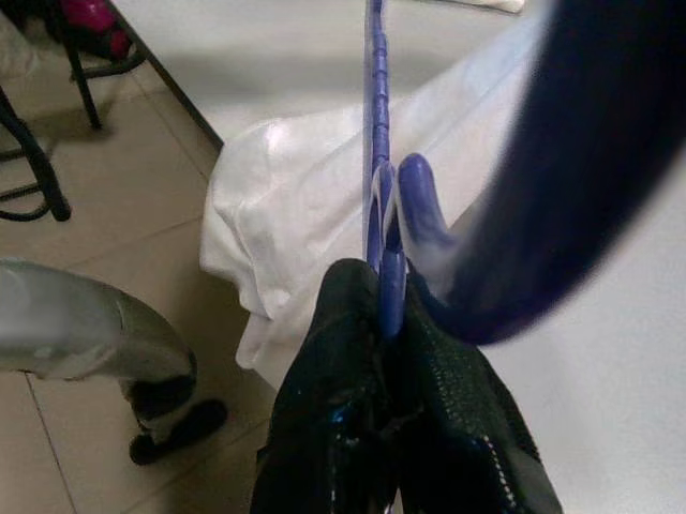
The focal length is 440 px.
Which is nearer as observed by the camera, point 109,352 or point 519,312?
point 519,312

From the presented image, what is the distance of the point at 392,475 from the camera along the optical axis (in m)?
0.06

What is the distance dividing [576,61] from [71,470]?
3.240 ft

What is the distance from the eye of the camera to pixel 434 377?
2.52 inches

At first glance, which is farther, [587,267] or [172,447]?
[172,447]

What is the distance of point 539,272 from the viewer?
61 mm

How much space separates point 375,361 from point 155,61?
1.243 ft

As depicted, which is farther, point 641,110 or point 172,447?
point 172,447

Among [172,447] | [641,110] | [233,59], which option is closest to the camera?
[641,110]

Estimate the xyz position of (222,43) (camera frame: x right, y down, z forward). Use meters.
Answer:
(-0.110, -0.188, 0.391)

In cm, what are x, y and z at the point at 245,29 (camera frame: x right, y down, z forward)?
(-9.3, -21.1, 41.1)

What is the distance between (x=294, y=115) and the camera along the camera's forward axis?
342 millimetres

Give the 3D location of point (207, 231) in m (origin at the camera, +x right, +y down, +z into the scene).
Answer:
(-0.090, -0.013, 0.285)

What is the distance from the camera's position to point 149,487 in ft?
2.59

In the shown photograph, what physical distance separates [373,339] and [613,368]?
25.6 cm

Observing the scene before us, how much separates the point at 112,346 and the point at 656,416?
0.50 m

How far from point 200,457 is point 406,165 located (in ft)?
2.96

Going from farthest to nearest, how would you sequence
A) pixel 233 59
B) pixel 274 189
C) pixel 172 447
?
pixel 172 447 → pixel 233 59 → pixel 274 189

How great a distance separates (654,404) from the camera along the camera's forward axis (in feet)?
0.83

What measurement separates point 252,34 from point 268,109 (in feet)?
0.37

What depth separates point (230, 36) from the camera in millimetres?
399

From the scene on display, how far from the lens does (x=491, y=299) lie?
0.06 meters

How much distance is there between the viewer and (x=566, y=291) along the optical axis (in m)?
0.06
